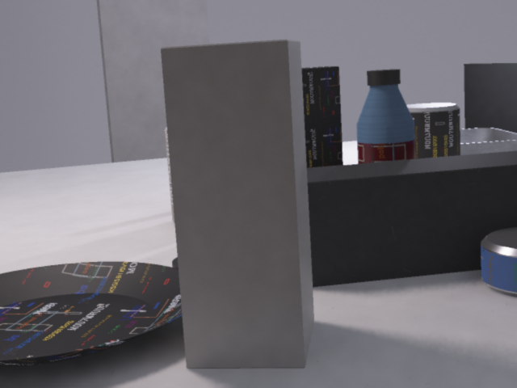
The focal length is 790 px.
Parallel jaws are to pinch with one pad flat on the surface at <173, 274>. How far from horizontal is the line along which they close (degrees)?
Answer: About 61 degrees.
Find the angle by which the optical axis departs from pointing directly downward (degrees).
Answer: About 80 degrees.
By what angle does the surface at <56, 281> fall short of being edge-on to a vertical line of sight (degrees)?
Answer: About 65 degrees.
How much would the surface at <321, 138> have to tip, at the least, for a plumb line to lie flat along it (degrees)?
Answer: About 0 degrees.
